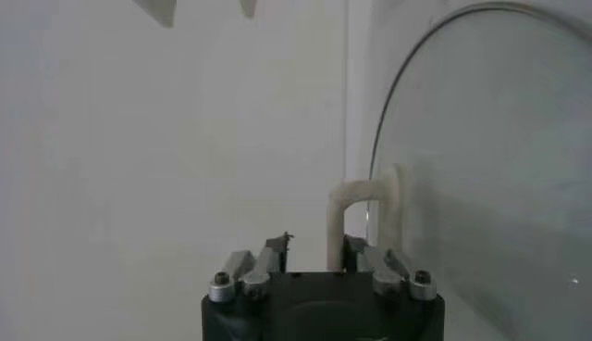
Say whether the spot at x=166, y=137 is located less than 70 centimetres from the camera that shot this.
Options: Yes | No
Yes

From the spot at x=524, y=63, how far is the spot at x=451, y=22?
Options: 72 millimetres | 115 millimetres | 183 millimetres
72 millimetres

